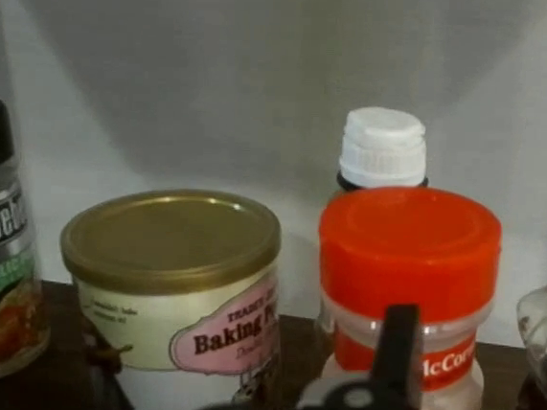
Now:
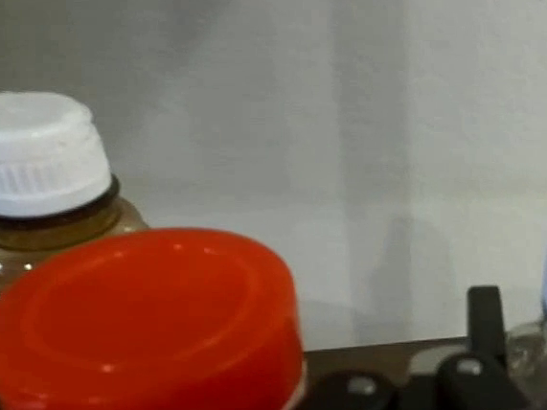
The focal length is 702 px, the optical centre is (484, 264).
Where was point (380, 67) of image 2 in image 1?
out of view
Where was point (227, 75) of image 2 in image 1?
[478, 121]
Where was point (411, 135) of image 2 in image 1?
out of view
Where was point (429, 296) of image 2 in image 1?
out of view
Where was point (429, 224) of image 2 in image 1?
out of view
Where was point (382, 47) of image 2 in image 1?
out of view
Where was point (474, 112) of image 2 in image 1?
out of view
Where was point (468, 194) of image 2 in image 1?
out of view
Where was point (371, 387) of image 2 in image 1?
on the gripper
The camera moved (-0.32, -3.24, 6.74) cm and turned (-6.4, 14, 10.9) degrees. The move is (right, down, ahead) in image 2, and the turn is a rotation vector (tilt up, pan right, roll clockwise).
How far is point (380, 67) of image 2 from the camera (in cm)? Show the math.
In image 1: out of view, so can't triangulate
Depth ≈ 36.6 cm
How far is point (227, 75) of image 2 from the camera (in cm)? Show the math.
In image 1: (478, 121)
Lens distortion: small
Corrected for the turn = (478, 121) rotated by (6.4, -14, -10.9) degrees = (263, 51)
Shift in x = 263 - 227 = 36 px
Pixels from centre = 263 - 484 = -221 px
Depth = (focal length · move right - pixels from centre · move ahead) / shift = (702 · (-0.32) - (-221) · 6.74) / 36 = (-224.64 - (-1489.54)) / 36 = 1264.9 / 36 = 35.1 cm
